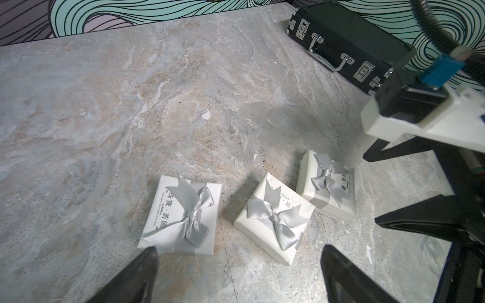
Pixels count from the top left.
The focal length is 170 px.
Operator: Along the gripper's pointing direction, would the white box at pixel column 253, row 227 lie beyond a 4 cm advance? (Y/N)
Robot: Y.
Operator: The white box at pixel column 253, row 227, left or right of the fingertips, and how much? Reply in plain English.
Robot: The lateral move that lines the hand up with the white box at pixel column 253, row 227 is 1.6 cm to the right.
